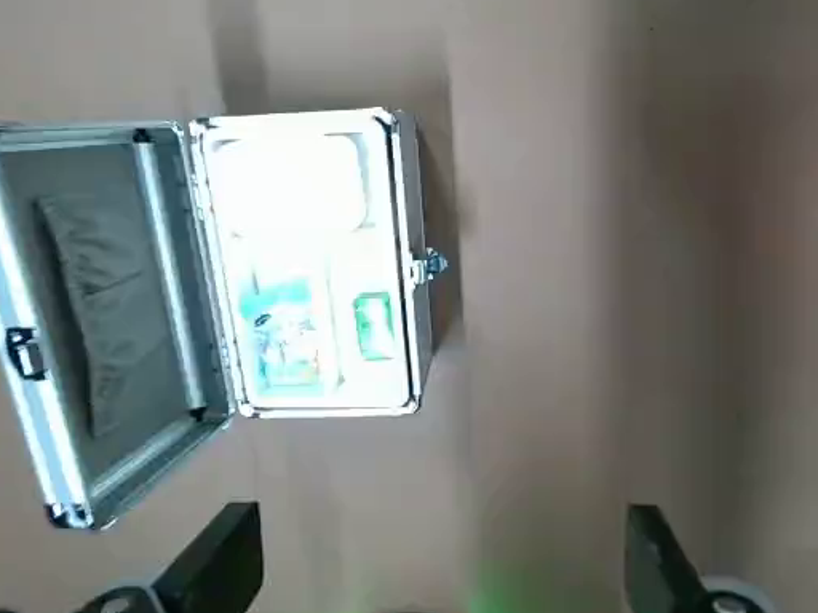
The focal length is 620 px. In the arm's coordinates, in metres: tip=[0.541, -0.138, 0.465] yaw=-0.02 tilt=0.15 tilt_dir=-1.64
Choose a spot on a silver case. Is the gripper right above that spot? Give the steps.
Silver case: pixel (293, 265)
Going straight down, the gripper lands at: (483, 234)
Error right in the image ≈ -0.159 m
Error up in the image ≈ -0.012 m
Image right, in the arm's axes = (cos(yaw), sin(yaw)) = (cos(-0.02), sin(-0.02)) = (1.000, -0.020)
Image up, in the arm's axes = (-sin(yaw), cos(yaw)) = (0.020, 1.000)
Move = error right * image right + error up * image up = -0.159 * (1.000, -0.020) + (-0.012) * (0.020, 1.000) = (-0.159, -0.009) m
Target = tip + move = (0.541, -0.138) + (-0.159, -0.009) = (0.382, -0.147) m
Distance to move = sqrt((-0.159)^2 + (-0.009)^2) = 0.159 m
Lined up (within 0.02 m)? 0.159 >= 0.02, so no
